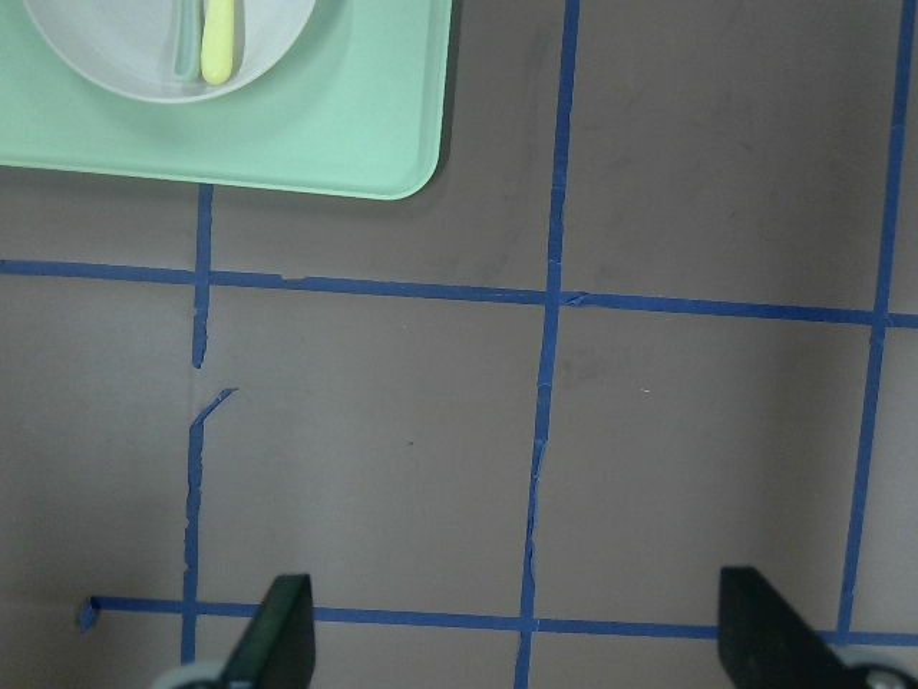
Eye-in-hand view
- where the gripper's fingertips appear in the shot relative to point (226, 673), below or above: above
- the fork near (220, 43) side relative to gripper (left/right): left
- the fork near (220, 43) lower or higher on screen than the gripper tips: higher
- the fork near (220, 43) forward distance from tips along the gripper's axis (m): 0.30
